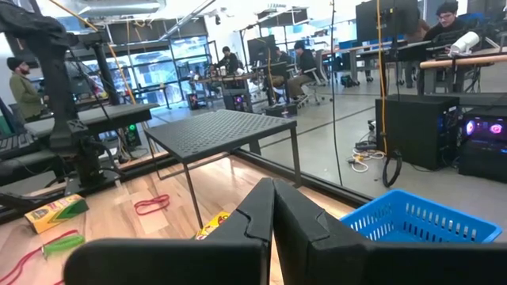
Can you tell how far the blue basket @ column 402, row 218 is from the camera? 33.8 cm
In the wrist view, how should the gripper be shifted to sit in line with the blue basket @ column 402, row 218? right 19.0 cm; down 15.5 cm
